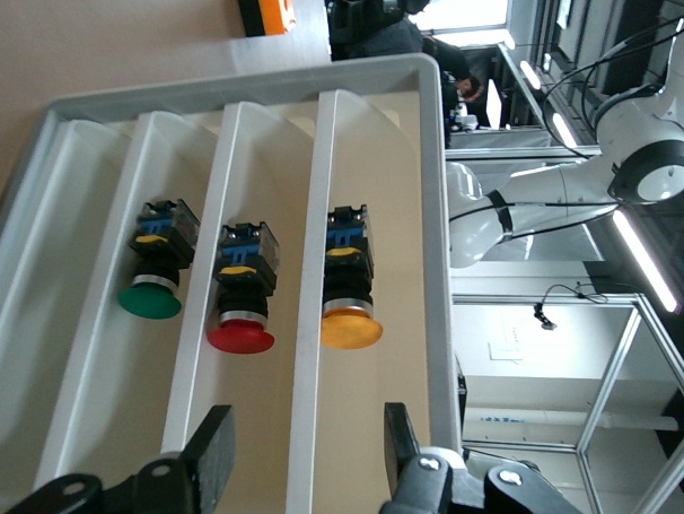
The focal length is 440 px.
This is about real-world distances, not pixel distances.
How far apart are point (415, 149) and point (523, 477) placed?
245mm

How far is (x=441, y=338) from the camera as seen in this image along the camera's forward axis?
0.662 feet

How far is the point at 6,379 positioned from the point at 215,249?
155 mm

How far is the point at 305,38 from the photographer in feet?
3.45

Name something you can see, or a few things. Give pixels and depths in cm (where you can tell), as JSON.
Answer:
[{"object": "green button", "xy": [151, 292], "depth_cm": 27.2}, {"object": "drawer", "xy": [396, 234]}, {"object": "red button", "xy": [243, 323], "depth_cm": 24.8}]

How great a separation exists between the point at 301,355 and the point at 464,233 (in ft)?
2.01

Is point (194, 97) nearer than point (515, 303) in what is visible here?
Yes

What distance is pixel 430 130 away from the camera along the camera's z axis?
0.25 meters

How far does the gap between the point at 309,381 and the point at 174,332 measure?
135 millimetres

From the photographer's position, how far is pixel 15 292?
27.3cm

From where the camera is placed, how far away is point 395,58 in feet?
0.89

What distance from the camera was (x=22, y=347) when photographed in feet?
0.90

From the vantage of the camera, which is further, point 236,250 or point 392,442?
point 236,250

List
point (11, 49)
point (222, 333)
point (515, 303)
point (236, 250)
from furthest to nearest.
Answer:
1. point (515, 303)
2. point (11, 49)
3. point (236, 250)
4. point (222, 333)

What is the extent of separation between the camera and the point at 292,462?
192 mm

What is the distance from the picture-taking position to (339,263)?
0.778ft

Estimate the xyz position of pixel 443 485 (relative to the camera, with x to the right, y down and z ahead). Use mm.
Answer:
(24, 55, 104)

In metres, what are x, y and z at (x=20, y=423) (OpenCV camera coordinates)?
(-0.195, 0.101, 0.261)
